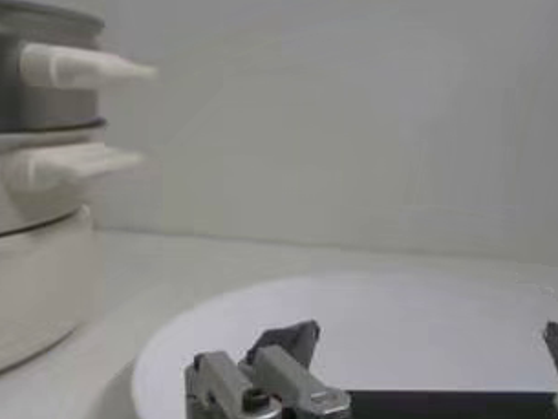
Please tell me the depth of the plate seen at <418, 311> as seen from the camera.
Around 47.9 cm.
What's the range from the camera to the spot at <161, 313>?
Around 51.2 cm.
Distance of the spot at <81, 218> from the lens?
Around 46.3 cm.
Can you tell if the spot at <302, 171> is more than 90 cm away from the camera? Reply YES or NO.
NO.
